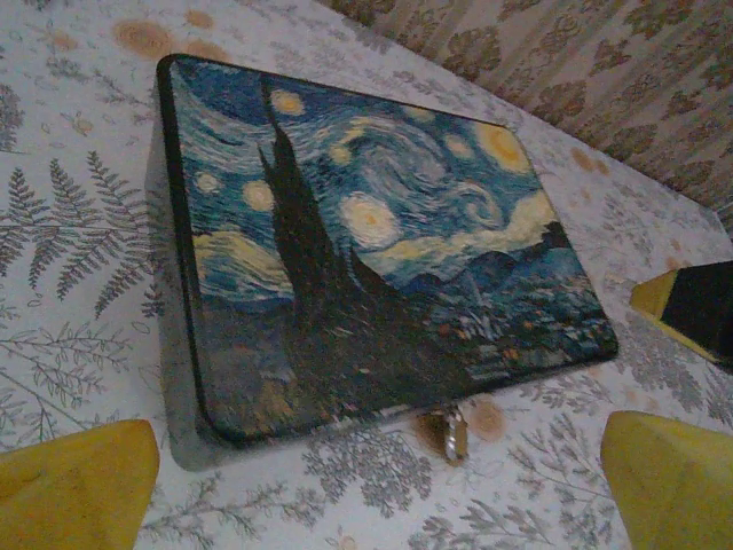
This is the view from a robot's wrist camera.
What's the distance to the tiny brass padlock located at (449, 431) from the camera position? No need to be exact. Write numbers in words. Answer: twenty-six centimetres
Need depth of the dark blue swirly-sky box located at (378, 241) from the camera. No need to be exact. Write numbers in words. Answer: twenty-one centimetres
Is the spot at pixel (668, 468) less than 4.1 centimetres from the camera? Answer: no
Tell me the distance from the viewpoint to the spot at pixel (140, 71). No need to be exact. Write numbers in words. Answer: thirty centimetres
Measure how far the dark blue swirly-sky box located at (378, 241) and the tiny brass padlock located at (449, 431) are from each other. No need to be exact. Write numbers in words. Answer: thirteen centimetres
